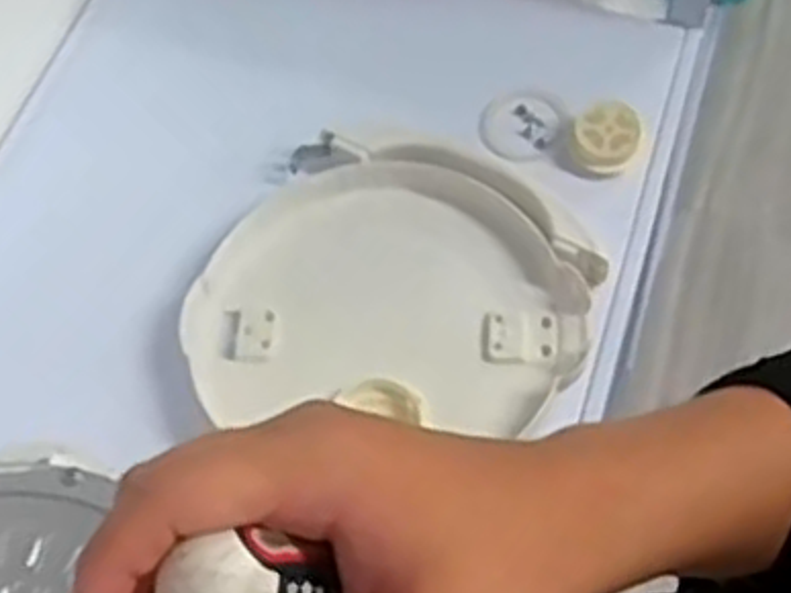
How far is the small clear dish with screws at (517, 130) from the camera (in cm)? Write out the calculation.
Edge pixels: (478, 126), (565, 126)
Physical size ≈ 5.5 cm
Apparent size = 565 - 478 = 87 px
Focal length ≈ 1200 px
Depth = focal length * physical size / apparent size = 1200 * 5.5 / 87 = 75.9 cm
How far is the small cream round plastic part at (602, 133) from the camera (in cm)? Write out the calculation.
Edge pixels: (606, 99), (606, 177)
Physical size ≈ 4.8 cm
Apparent size = 177 - 99 = 78 px
Depth = focal length * physical size / apparent size = 1200 * 4.8 / 78 = 73.8 cm
